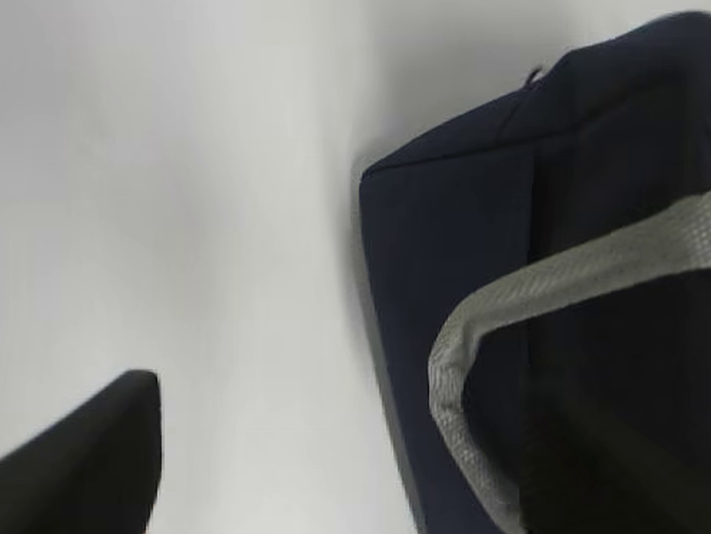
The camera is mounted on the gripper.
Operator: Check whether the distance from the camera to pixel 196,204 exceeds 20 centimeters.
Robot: Yes
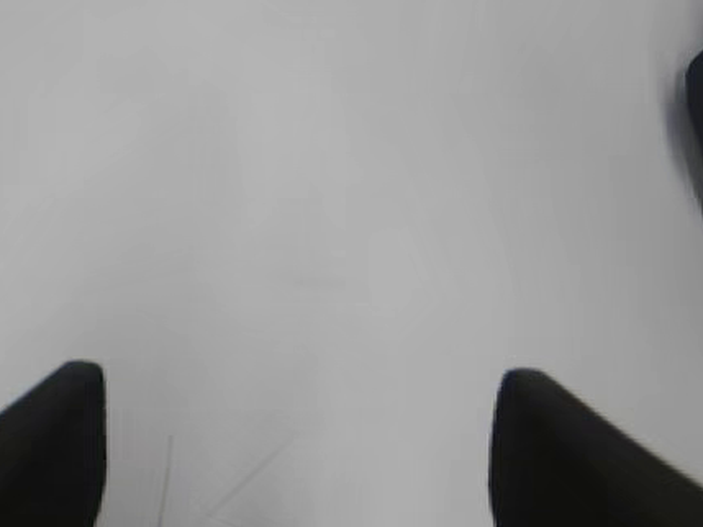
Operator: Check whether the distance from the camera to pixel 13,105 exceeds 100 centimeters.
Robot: No
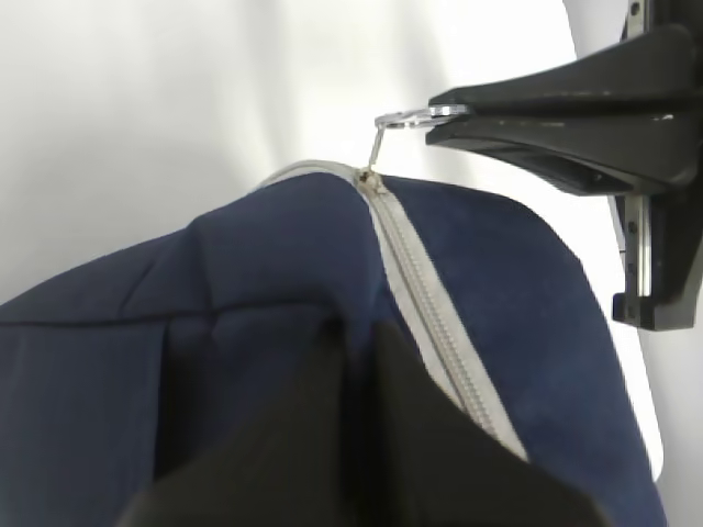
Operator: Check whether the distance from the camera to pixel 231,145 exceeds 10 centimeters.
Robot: Yes
